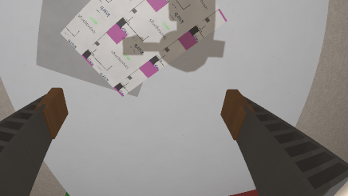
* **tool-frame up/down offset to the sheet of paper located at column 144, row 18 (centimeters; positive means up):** 1.3
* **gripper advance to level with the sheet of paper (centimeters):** 28.1
